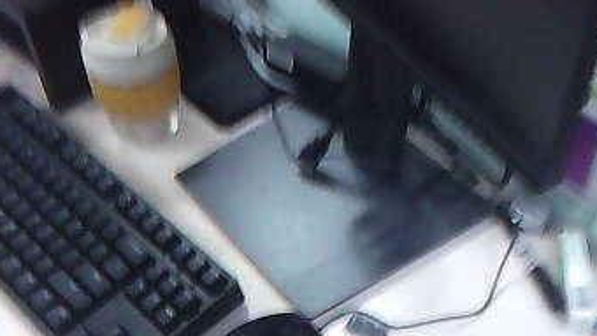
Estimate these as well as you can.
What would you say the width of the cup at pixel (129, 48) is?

I'd put it at 3 inches.

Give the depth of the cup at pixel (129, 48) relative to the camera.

It's about 29 inches away.

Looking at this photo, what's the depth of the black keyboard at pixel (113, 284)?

Around 26 inches.

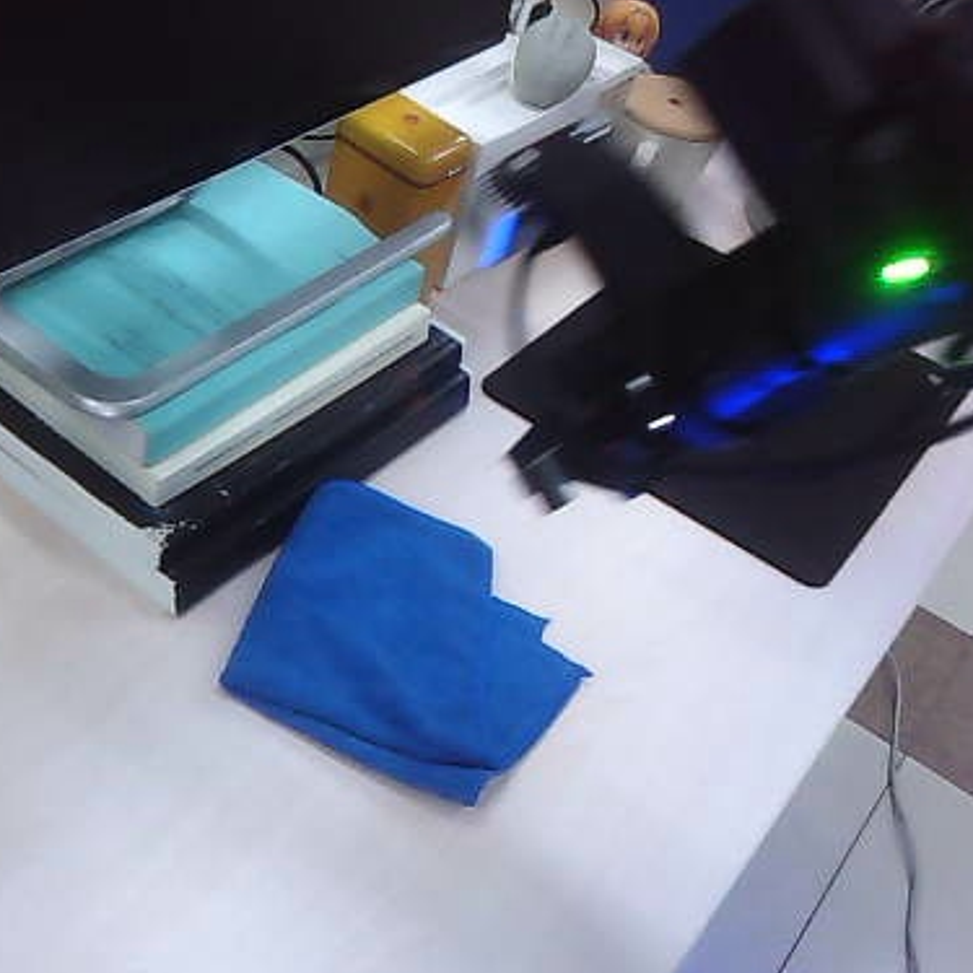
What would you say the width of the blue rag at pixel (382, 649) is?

I'd put it at 7 inches.

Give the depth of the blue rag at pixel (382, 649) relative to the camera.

It's about 26 inches away.

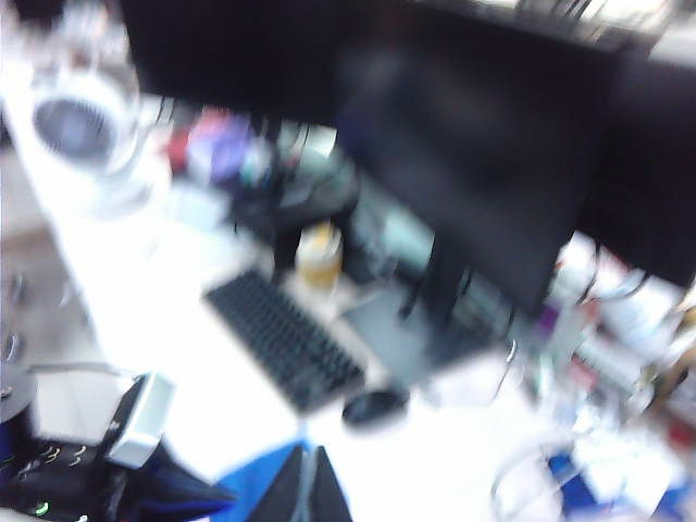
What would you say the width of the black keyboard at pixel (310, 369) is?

I'd put it at 5 inches.

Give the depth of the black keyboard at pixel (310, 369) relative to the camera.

It's about 32 inches away.

